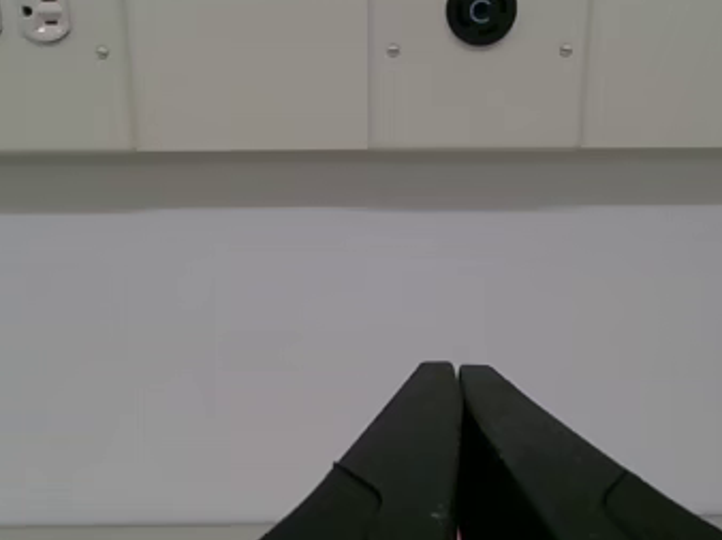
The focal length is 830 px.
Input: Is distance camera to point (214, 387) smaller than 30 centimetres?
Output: No
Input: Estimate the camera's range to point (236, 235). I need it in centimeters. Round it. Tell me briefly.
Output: The range from the camera to point (236, 235) is 59 centimetres.
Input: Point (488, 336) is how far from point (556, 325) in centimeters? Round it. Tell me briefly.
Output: distance from point (556, 325) to point (488, 336) is roughly 5 centimetres
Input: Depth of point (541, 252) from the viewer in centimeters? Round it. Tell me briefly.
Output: The distance between the lens and point (541, 252) is 59 centimetres.
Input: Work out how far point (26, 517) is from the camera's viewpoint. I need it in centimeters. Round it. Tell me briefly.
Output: Seen from the camera, point (26, 517) lies at a depth of 68 centimetres.
